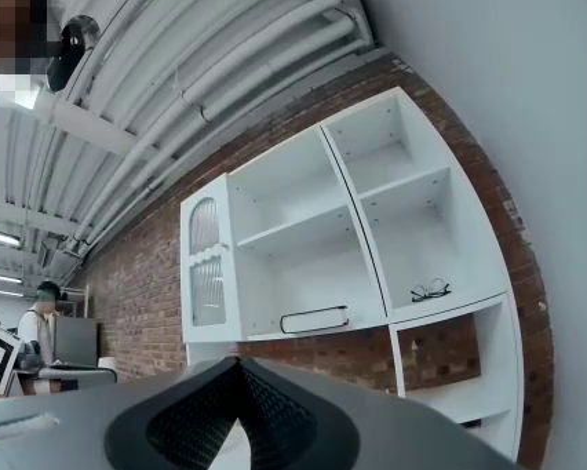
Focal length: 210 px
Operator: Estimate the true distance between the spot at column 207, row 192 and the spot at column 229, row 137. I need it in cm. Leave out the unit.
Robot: 76.3
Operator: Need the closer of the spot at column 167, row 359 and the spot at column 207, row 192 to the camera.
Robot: spot at column 207, row 192
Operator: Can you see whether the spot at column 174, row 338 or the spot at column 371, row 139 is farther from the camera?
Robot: spot at column 174, row 338
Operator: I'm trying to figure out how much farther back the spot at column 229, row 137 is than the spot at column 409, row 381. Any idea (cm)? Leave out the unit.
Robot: 77.4
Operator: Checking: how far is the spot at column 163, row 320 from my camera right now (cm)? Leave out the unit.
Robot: 117.8
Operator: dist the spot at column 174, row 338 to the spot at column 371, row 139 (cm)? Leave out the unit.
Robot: 149.6
